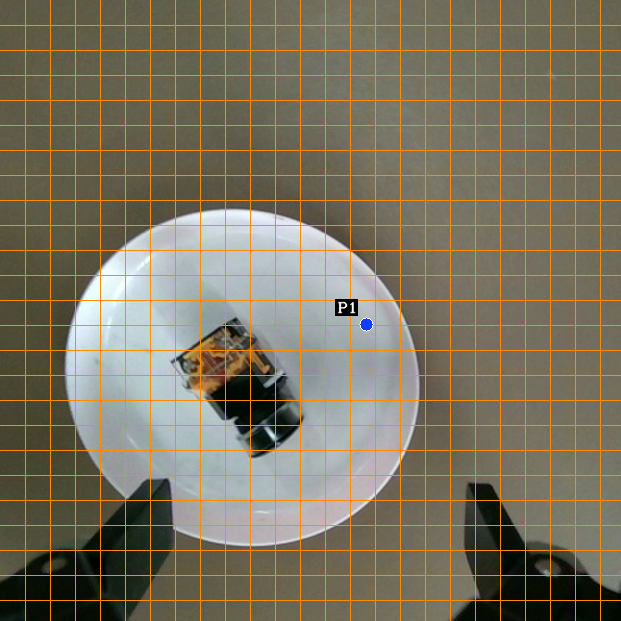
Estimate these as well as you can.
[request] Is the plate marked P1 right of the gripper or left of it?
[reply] Right
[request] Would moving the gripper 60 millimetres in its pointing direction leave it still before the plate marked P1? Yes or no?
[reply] Yes
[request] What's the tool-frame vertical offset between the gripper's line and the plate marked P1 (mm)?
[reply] Up: 42 millimetres
